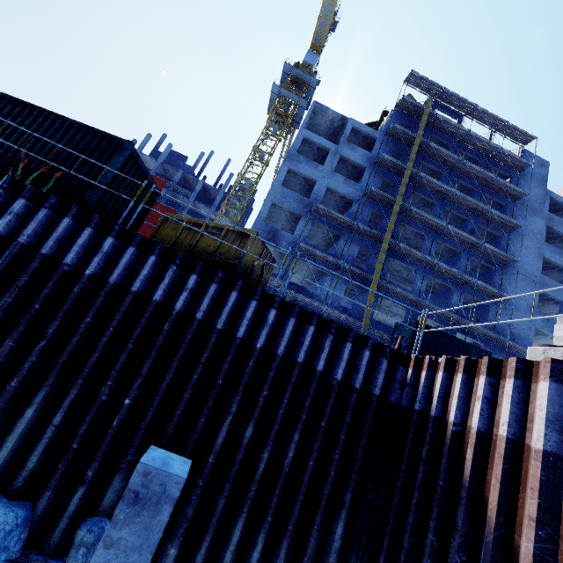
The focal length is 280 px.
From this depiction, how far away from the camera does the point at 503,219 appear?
92.6 feet

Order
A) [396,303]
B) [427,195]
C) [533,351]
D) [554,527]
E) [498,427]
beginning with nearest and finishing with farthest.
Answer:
[554,527], [498,427], [533,351], [396,303], [427,195]

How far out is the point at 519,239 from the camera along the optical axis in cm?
2964

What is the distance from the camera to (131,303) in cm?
609

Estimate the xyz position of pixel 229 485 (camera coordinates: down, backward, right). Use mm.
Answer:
(4055, -5605, -1042)

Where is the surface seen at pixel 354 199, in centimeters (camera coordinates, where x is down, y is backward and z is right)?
(-783, -2681, 700)

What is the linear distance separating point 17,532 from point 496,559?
7206mm

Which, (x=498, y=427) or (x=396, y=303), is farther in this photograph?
(x=396, y=303)

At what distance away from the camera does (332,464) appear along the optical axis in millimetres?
6074

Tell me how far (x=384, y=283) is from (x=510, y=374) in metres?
19.8

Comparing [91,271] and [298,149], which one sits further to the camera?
[298,149]

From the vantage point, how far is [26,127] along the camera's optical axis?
7.93m

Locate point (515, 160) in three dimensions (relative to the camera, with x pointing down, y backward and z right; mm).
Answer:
(-13152, -30609, 25396)

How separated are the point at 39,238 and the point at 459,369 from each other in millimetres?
9121

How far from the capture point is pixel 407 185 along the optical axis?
93.4 ft

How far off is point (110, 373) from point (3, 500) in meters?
2.48

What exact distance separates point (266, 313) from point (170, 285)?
2269mm

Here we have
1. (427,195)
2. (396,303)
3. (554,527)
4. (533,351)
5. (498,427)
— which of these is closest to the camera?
(554,527)

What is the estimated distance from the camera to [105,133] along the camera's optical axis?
8008 mm

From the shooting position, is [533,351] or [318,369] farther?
[318,369]

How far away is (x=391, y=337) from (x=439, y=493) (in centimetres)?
1751

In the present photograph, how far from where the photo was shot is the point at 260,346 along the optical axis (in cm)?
637

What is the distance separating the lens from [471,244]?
27.2 m
